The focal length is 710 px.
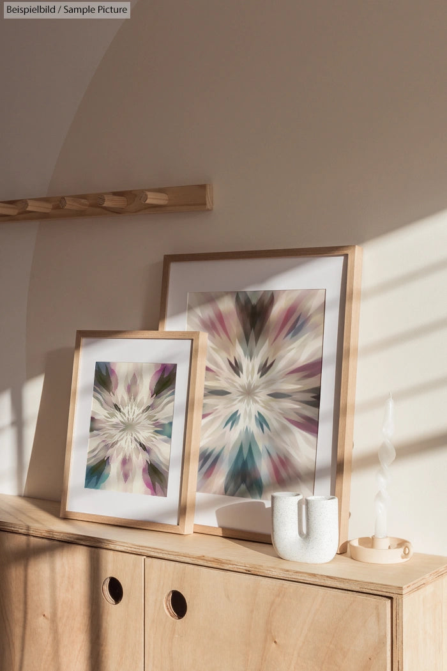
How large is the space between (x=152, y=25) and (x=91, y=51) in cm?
22

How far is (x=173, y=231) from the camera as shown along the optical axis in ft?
6.35

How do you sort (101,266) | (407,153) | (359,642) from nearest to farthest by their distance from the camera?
1. (359,642)
2. (407,153)
3. (101,266)

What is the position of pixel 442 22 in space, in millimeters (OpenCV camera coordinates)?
(487, -697, 1575)

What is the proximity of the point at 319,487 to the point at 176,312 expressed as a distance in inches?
23.2

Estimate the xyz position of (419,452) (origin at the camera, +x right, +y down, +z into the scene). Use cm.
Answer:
(43, 26, 157)

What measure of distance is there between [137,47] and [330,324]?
3.27 feet

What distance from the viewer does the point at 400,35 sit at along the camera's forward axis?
162 cm

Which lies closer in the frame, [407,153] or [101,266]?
[407,153]

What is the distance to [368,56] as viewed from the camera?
1.66 meters

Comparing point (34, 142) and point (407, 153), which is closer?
point (407, 153)

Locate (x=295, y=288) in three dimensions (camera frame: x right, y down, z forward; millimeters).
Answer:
(173, -113, 1706)

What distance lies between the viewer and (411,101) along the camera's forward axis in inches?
63.6

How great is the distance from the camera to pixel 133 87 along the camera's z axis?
202 cm

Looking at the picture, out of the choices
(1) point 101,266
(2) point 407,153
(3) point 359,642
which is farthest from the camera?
(1) point 101,266

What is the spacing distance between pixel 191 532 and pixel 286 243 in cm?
74

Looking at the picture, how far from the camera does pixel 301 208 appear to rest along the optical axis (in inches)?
68.7

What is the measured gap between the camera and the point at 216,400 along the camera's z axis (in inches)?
69.8

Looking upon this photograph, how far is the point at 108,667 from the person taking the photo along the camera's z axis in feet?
5.28

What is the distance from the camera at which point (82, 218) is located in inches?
82.7

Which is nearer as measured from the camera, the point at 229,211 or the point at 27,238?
the point at 229,211

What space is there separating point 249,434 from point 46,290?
0.83 meters

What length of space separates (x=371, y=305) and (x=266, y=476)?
472 millimetres
